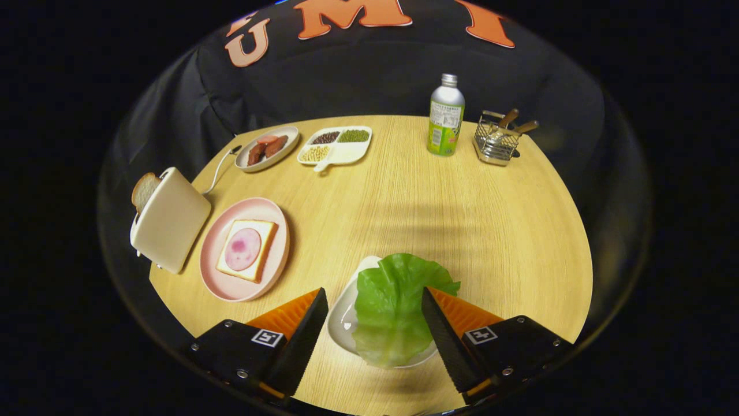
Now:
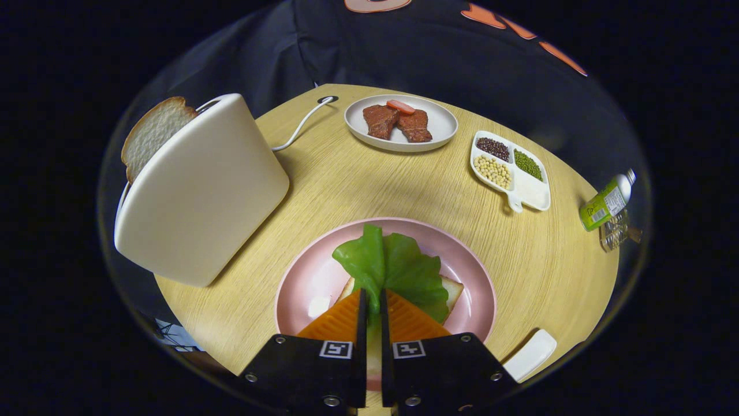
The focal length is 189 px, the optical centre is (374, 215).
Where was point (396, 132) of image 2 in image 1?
[263, 158]
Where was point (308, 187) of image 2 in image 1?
[222, 205]
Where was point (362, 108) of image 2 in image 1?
[248, 150]
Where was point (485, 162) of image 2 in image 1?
[311, 151]
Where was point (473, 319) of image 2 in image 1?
[286, 242]
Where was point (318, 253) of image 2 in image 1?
[220, 229]
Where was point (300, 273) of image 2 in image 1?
[213, 240]
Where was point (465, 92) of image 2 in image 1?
[326, 104]
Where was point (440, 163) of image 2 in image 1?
[284, 165]
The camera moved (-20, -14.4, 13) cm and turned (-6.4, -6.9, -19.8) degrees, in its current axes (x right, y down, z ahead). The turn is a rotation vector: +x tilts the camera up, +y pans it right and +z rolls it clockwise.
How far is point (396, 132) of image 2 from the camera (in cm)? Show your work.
Same point in image 1: (263, 158)
Lens distortion: too large to triangulate
Estimated depth ≈ 29.4 cm
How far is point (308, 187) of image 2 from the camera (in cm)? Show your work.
Same point in image 1: (222, 205)
Lens distortion: too large to triangulate
Estimated depth ≈ 25.6 cm
